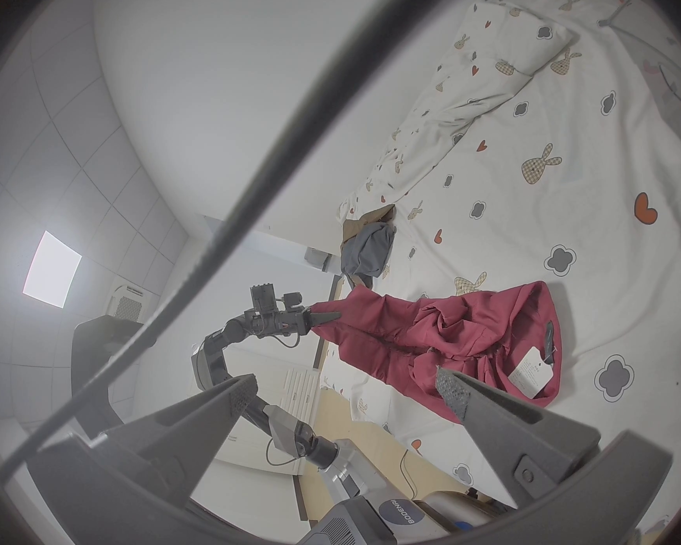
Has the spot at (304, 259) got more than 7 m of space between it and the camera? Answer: no
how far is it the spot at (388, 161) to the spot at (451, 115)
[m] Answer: 0.503 m
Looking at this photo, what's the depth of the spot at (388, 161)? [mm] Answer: 946 mm
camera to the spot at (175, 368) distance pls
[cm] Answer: 239.5 cm
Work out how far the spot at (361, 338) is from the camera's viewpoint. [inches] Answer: 18.6 in
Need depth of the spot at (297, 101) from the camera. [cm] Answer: 98.8 cm
